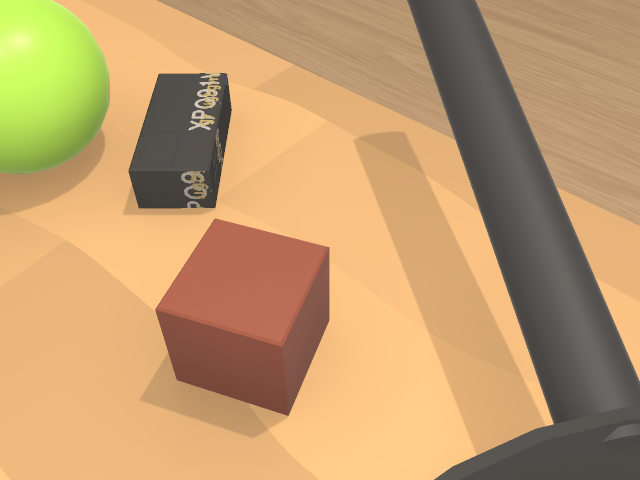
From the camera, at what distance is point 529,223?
17.7cm

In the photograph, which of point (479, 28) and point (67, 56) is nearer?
point (479, 28)

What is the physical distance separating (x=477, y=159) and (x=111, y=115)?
0.585 ft

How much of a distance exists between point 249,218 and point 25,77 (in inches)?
3.61

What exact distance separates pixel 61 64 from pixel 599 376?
7.89 inches

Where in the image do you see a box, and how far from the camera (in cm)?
(182,142), 25.5 cm

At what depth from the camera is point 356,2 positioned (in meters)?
2.10

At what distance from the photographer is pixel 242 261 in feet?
0.63

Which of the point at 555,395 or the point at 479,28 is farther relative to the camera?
the point at 479,28

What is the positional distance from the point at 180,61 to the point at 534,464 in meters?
0.26

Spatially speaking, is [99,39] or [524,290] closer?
[524,290]

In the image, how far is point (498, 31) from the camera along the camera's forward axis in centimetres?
196.7

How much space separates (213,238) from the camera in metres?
0.20

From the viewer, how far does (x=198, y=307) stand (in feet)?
0.59

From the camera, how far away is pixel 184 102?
273 mm

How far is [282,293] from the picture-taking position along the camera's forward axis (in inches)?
7.20

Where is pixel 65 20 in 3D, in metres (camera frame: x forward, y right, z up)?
(0.247, -0.094, 0.081)

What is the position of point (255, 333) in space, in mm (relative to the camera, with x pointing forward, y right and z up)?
(174, -17, -24)
